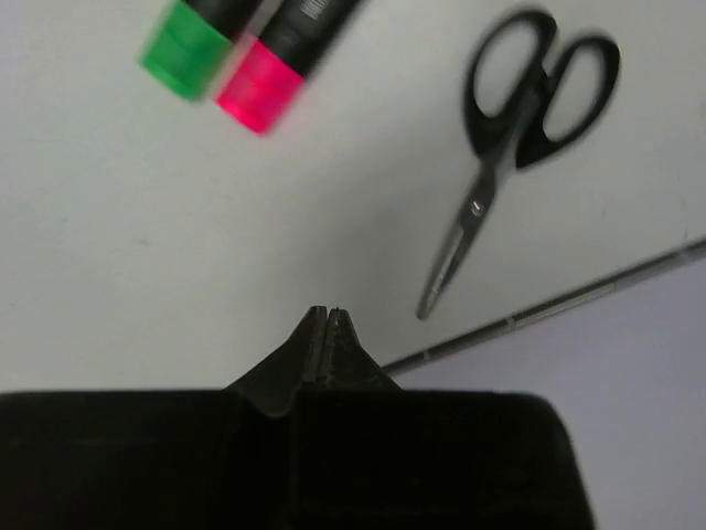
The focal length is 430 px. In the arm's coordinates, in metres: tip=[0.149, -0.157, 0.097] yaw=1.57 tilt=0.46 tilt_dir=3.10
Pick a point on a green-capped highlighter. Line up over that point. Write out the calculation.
Green-capped highlighter: pixel (182, 50)
Spot straight below the gripper: (332, 233)
Offset right in the image ≈ -0.060 m
Offset up in the image ≈ 0.086 m
Image right, in the arm's axes = (cos(yaw), sin(yaw)) = (cos(1.57), sin(1.57)) = (0.001, 1.000)
Image up, in the arm's axes = (-sin(yaw), cos(yaw)) = (-1.000, 0.001)
Move = offset right × image right + offset up × image up = -0.060 × (0.001, 1.000) + 0.086 × (-1.000, 0.001) = (-0.086, -0.060) m
Goal = tip + move = (0.149, -0.157) + (-0.086, -0.060) = (0.063, -0.217) m
Distance to move = √((-0.086)² + (-0.060)²) = 0.105 m
Lined up before the move (within 0.02 m)? 0.105 ≥ 0.02, so no
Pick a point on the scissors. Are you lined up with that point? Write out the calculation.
Scissors: pixel (482, 199)
Spot straight below the gripper: (332, 233)
Offset right in the image ≈ 0.075 m
Offset up in the image ≈ 0.020 m
Image right, in the arm's axes = (cos(yaw), sin(yaw)) = (cos(1.57), sin(1.57)) = (0.001, 1.000)
Image up, in the arm's axes = (-sin(yaw), cos(yaw)) = (-1.000, 0.001)
Move = offset right × image right + offset up × image up = 0.075 × (0.001, 1.000) + 0.020 × (-1.000, 0.001) = (-0.020, 0.075) m
Goal = tip + move = (0.149, -0.157) + (-0.020, 0.075) = (0.129, -0.082) m
Distance to move = √((-0.020)² + 0.075²) = 0.078 m
Lined up (within 0.02 m)? 0.078 ≥ 0.02, so no
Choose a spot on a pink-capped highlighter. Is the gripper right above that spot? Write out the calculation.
Pink-capped highlighter: pixel (259, 94)
Spot straight below the gripper: (332, 233)
Offset right in the image ≈ -0.030 m
Offset up in the image ≈ 0.069 m
Image right, in the arm's axes = (cos(yaw), sin(yaw)) = (cos(1.57), sin(1.57)) = (0.001, 1.000)
Image up, in the arm's axes = (-sin(yaw), cos(yaw)) = (-1.000, 0.001)
Move = offset right × image right + offset up × image up = -0.030 × (0.001, 1.000) + 0.069 × (-1.000, 0.001) = (-0.069, -0.030) m
Goal = tip + move = (0.149, -0.157) + (-0.069, -0.030) = (0.080, -0.187) m
Distance to move = √((-0.069)² + (-0.030)²) = 0.075 m
Lined up (within 0.02 m)? 0.075 ≥ 0.02, so no
